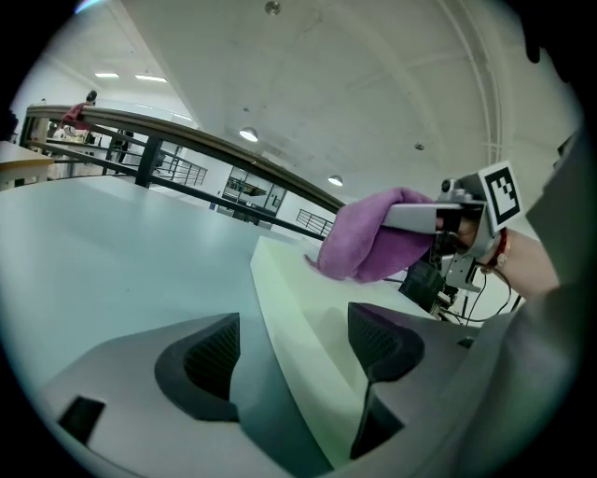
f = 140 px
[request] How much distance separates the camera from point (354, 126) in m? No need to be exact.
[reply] 2.9 m
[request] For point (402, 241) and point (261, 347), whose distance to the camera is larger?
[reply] Point (402, 241)
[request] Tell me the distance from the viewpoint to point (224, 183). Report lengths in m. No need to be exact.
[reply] 6.2 m
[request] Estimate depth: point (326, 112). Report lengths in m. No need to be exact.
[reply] 2.8 m
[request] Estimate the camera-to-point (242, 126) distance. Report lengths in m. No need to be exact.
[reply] 4.0 m
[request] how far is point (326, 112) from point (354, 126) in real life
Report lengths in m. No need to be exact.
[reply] 0.8 m
